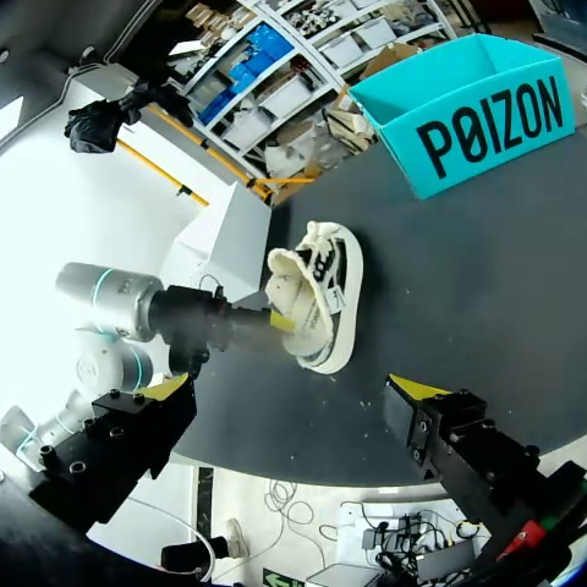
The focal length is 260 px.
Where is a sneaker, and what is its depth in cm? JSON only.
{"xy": [323, 300], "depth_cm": 33.9}
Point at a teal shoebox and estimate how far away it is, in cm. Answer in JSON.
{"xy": [459, 109], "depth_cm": 23.4}
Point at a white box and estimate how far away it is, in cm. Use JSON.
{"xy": [294, 92], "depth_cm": 166.2}
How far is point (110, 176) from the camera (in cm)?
147.1
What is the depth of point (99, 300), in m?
0.279
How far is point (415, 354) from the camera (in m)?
0.289
